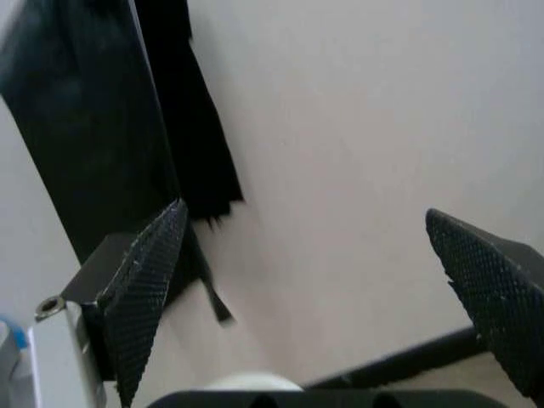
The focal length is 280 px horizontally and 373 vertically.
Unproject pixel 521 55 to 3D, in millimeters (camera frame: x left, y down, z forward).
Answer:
(-388, -175, 423)

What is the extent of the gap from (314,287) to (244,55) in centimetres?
33.7

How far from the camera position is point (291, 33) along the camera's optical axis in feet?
1.398

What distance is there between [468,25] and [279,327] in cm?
50.3

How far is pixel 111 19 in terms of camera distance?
0.364 metres

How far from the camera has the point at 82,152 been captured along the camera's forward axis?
15.87 inches

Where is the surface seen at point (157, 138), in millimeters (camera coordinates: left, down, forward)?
(166, -76, 406)

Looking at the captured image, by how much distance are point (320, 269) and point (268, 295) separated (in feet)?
0.354

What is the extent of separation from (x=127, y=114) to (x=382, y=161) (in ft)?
1.334

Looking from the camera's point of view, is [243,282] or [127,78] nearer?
[127,78]

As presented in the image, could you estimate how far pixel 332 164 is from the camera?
475 mm

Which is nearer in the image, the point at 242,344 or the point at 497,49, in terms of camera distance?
the point at 497,49

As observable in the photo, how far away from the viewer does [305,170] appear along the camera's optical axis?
1.570 feet

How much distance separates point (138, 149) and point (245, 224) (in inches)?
7.93

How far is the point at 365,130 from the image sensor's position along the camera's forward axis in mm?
459

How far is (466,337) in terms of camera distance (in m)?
0.540

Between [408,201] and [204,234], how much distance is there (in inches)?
14.61

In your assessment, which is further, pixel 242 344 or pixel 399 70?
pixel 242 344

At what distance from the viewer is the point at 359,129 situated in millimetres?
459

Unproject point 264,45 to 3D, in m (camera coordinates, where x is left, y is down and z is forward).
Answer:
(0.008, -0.189, 0.432)

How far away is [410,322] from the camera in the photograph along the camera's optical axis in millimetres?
545
